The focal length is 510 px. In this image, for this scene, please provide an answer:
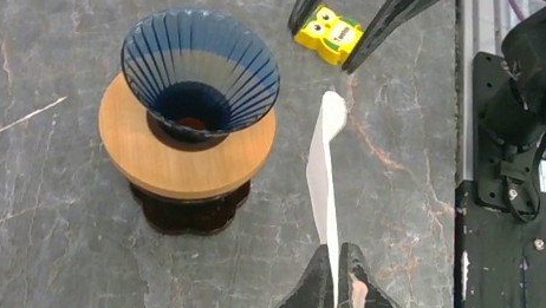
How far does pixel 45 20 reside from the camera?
0.522 metres

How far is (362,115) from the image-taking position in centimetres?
51.3

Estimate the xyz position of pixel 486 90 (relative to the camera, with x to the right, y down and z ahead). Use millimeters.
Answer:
(235, -71, 542)

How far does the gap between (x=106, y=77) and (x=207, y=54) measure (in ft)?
0.550

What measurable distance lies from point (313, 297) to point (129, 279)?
33.3 centimetres

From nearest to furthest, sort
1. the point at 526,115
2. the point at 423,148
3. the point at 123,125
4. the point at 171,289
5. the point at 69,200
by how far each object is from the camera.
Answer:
the point at 123,125 → the point at 171,289 → the point at 69,200 → the point at 526,115 → the point at 423,148

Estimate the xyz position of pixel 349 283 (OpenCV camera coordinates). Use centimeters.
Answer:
(1.6, 2.8, 10.7)

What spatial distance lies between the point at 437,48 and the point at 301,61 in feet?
0.539

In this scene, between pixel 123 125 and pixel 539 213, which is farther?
pixel 539 213

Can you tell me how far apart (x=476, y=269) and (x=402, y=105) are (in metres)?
0.185

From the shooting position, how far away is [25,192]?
43.1 centimetres

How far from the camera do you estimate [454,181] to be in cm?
48.8

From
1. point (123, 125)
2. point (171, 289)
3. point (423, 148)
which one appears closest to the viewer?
point (123, 125)

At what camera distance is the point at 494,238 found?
45.8 cm

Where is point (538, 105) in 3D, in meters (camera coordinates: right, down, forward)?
(0.232, -0.043, 0.425)

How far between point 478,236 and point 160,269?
0.284 meters

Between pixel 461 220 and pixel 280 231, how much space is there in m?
0.175

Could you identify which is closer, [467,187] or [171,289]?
[171,289]

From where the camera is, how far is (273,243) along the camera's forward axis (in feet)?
1.419

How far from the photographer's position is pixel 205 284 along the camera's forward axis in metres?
0.408

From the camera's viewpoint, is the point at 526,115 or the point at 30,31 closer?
the point at 526,115

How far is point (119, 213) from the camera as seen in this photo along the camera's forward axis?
43.2 centimetres

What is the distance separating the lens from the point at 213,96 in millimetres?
382
